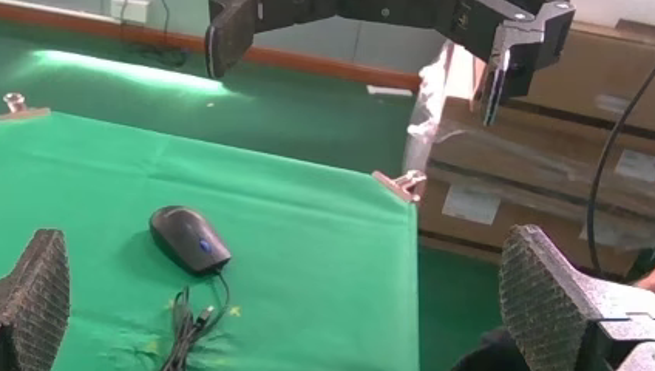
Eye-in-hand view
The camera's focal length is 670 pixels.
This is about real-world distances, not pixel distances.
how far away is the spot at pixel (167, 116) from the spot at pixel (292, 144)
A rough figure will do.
52 cm
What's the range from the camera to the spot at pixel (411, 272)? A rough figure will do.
77 cm
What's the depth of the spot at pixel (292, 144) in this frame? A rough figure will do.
260 cm
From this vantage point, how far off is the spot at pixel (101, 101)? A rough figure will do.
266 cm
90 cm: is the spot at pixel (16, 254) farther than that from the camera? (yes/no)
No
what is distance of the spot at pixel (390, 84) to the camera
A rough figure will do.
329 cm
